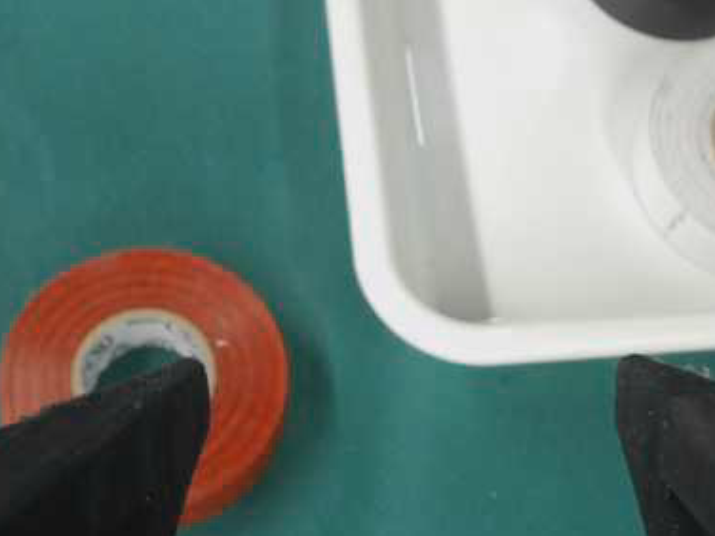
Operator: I need to know if the surface at <421, 344> is closer than 0.6m to the camera.
Options: Yes | No
Robot: Yes
Operator: From the camera, how far is the surface at <37, 384>?
Options: 0.316m | 0.501m | 0.793m | 1.255m
Robot: 0.316m
Operator: What's the z-distance of the surface at <371, 2> from the camera?
Options: 0.257m | 0.177m | 0.372m
Robot: 0.372m
Operator: In this picture, how far from the camera is the surface at <97, 356>?
Options: 0.465m | 0.326m | 0.229m | 0.662m
Robot: 0.326m
Operator: Estimate depth: the surface at <99, 502>.
Options: 0.204m | 0.119m
Robot: 0.119m
Operator: Estimate how far from the lens the surface at <291, 59> is.
Options: 0.045m | 0.191m | 0.394m | 0.092m
Robot: 0.394m
Operator: What's the distance to the surface at <231, 367> from the camera position?
Options: 0.682m | 0.327m
Robot: 0.327m
